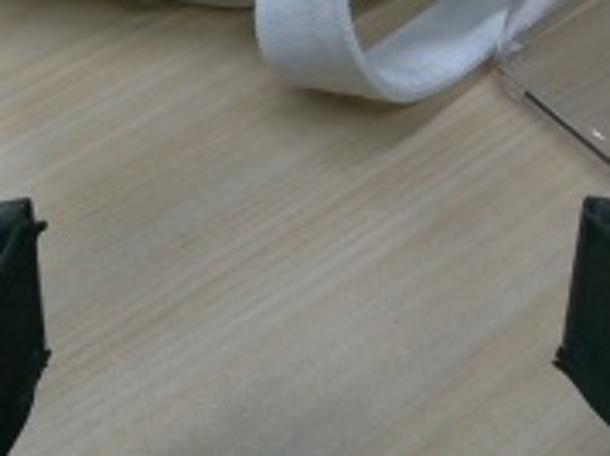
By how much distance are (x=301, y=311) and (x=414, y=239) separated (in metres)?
0.030

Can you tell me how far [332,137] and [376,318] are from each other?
47mm

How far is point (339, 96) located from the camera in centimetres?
18.3

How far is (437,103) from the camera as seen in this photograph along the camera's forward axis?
0.599 ft

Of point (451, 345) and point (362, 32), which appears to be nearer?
point (451, 345)

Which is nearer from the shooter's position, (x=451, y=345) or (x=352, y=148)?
(x=451, y=345)

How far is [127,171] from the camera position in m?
0.171

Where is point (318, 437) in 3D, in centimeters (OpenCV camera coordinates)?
(0.2, 3.9, 14.1)

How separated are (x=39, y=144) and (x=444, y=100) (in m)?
0.099

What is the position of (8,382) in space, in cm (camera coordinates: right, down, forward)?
(-3.4, 1.8, 8.4)

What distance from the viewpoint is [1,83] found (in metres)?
0.184

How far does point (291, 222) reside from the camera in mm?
165

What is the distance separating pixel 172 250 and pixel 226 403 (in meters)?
0.036

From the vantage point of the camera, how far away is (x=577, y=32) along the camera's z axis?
19.3 cm

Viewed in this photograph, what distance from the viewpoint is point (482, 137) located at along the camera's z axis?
0.582 ft

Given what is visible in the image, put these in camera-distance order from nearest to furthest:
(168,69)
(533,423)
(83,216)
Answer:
(533,423), (83,216), (168,69)

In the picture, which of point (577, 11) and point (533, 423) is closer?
point (533, 423)

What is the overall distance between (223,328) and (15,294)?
0.230 feet

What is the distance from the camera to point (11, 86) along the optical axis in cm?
18.3

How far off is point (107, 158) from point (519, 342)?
0.327 feet

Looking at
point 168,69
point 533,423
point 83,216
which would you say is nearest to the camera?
point 533,423

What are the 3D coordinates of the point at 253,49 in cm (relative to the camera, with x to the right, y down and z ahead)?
(-1.4, -4.7, 19.1)

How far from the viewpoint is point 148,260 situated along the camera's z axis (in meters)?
0.159
